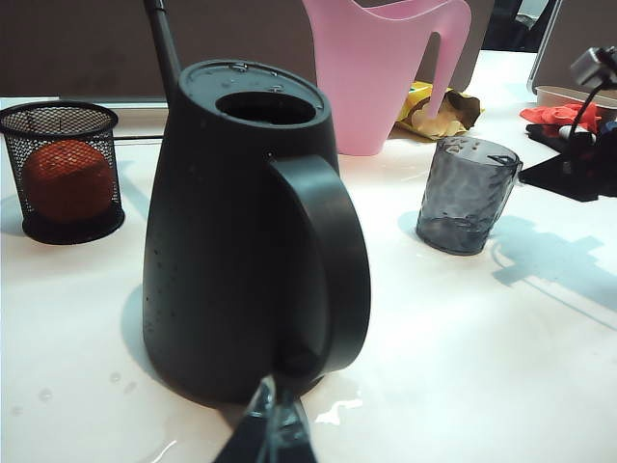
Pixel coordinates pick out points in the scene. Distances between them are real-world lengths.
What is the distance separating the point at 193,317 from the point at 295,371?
0.205 ft

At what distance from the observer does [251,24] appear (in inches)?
27.37

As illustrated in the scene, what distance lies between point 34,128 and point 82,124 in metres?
0.04

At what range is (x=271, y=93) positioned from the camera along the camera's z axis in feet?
0.78

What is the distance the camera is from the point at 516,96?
43.16 inches

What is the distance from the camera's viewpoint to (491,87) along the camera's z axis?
1.17 metres

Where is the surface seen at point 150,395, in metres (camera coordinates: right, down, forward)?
(-0.099, 0.097, 0.262)

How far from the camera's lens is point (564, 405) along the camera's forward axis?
29.3 cm

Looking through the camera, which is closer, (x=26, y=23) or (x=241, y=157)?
(x=241, y=157)

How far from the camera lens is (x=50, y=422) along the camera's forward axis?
0.24 meters

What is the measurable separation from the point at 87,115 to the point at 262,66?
213 mm

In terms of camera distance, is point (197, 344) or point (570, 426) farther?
point (570, 426)

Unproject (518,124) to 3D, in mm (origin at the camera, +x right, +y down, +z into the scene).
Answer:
(403, -216, 881)

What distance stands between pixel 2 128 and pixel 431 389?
36.7cm

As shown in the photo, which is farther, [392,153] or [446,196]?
[392,153]

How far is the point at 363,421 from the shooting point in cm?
26.5

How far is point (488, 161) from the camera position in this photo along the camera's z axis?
419 millimetres

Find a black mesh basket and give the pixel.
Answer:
(64, 169)
